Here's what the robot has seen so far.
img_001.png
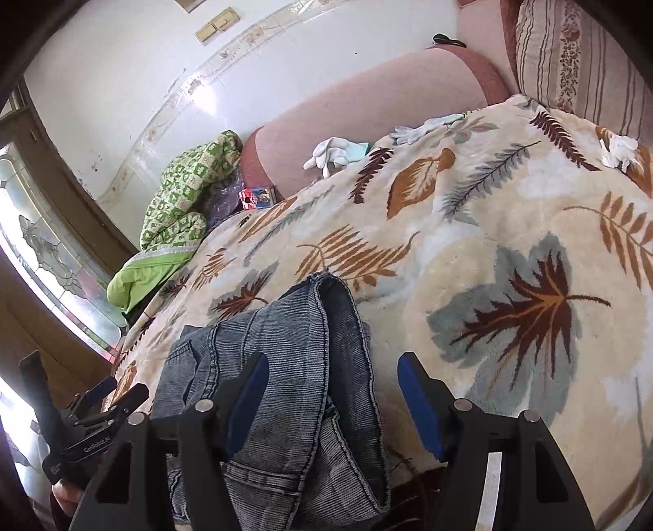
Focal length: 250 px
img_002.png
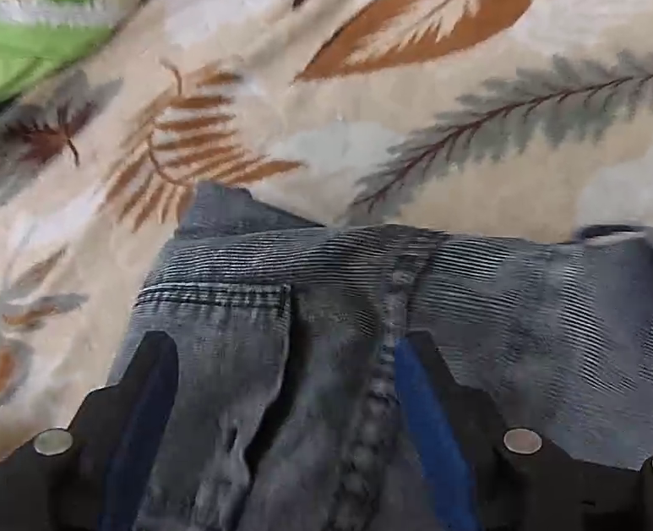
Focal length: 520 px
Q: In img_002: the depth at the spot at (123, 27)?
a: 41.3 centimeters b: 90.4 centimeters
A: a
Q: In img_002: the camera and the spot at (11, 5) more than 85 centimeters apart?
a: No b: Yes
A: a
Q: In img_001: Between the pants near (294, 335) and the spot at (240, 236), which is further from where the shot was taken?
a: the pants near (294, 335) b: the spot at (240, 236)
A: b
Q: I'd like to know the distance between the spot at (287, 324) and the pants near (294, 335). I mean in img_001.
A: 1.2 centimeters
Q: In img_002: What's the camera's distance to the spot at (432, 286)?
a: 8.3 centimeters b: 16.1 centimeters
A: b
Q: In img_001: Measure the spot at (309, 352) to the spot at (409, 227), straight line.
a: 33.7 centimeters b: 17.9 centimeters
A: b
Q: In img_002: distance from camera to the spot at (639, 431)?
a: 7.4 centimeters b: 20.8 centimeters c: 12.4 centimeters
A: c
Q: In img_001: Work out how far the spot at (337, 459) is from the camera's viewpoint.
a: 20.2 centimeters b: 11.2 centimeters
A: b
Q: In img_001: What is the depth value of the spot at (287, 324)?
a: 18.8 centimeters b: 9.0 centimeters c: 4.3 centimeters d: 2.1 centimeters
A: a
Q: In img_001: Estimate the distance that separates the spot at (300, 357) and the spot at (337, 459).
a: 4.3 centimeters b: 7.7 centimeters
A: b
